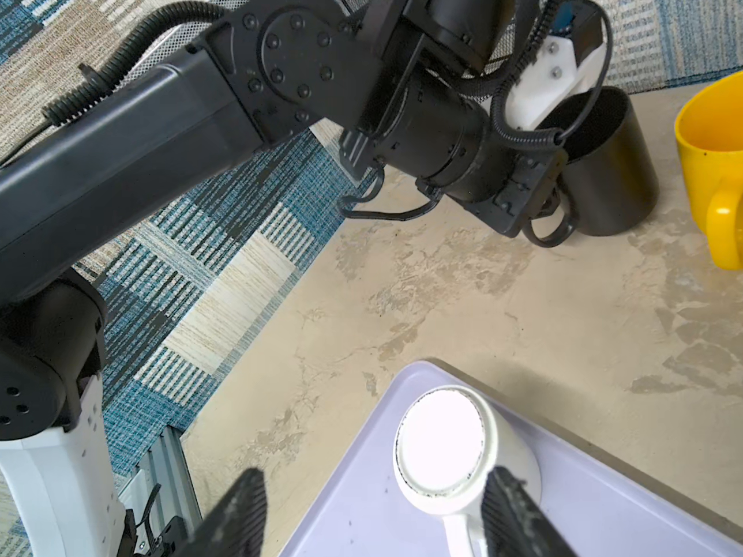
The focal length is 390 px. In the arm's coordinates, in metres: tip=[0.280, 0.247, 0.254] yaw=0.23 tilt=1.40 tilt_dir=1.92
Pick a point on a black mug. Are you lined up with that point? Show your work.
Black mug: pixel (606, 169)
Spot straight below the gripper: below the image
Gap right in the image ≈ 0.135 m
Gap up in the image ≈ 0.254 m
Image right, in the arm's axes = (cos(yaw), sin(yaw)) = (cos(0.23), sin(0.23)) = (0.974, 0.228)
Image up, in the arm's axes = (-sin(yaw), cos(yaw)) = (-0.228, 0.974)
Move = gap right * image right + gap up * image up = 0.135 * (0.974, 0.228) + 0.254 * (-0.228, 0.974) = (0.074, 0.278) m
Target = tip + move = (0.280, 0.247) + (0.074, 0.278) = (0.354, 0.525) m
Distance to move = sqrt(0.074^2 + 0.278^2) = 0.288 m
Lined up (within 0.02 m)? 0.288 >= 0.02, so no
